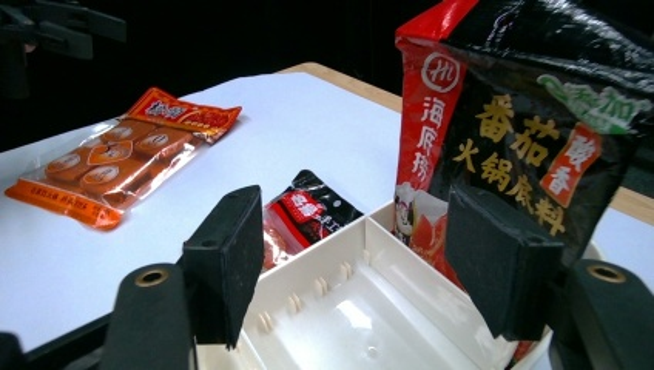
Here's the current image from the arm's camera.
[request] What's the camera depth reading for the tray near x=309, y=255? Use mm.
[reply] 249
[request] What depth does the camera see the point at x=64, y=37 at? Use mm.
[reply] 322
[request] Where along the depth axis is the bag near x=523, y=131, counting from the camera? Use mm.
[reply] 161
[request] Tell me the distance from the viewpoint to the point at x=104, y=232. Use mm.
[reply] 346
[request] What's the depth of the point at x=67, y=196 in this frame? Use mm.
[reply] 376
[request] Give the depth of the point at x=304, y=213 relative to the camera. Use mm.
[reply] 337
[request] Checking: how far is the point at x=101, y=233 from my camera right now? Use mm.
[reply] 345
